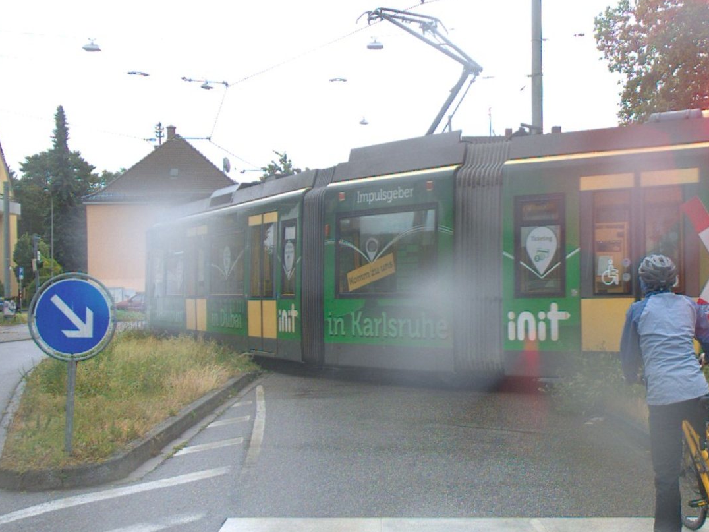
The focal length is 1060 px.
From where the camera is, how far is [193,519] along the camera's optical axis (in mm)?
8706

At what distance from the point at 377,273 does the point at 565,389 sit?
4576 millimetres

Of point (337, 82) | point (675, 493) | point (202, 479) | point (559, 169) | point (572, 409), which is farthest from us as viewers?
point (337, 82)

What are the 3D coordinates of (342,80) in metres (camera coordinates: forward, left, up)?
(24.20, 0.25, 3.99)

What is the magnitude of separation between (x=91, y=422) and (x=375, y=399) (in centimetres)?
429

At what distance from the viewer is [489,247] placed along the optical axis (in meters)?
14.2

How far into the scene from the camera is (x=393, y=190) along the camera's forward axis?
15559 mm

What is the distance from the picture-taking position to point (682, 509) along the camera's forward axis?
19.1 feet

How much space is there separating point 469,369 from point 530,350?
1.08 m

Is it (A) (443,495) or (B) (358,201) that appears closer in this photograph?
(A) (443,495)

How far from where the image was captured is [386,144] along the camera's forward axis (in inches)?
638

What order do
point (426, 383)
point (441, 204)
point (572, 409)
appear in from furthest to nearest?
1. point (426, 383)
2. point (441, 204)
3. point (572, 409)

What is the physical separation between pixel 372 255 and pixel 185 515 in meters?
7.59

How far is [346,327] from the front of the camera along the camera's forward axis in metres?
16.4

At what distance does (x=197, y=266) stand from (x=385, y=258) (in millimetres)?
6971

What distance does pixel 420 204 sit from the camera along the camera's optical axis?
1484 cm

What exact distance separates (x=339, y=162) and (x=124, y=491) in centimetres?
964

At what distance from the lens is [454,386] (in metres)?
14.9

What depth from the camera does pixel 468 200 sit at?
1441 centimetres

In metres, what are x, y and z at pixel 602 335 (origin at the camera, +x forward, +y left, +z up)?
(13.05, -3.09, -0.83)

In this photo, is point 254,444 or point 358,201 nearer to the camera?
point 254,444

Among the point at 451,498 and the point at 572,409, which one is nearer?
the point at 451,498

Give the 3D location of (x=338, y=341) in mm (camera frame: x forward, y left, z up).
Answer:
(16503, 243, -1120)
